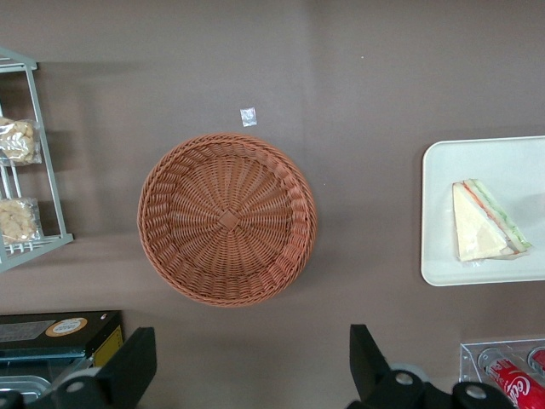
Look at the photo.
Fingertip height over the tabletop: 43.7 cm.
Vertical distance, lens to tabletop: 59.0 cm.
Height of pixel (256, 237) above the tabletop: 1.6 cm.
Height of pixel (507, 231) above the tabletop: 3.9 cm.
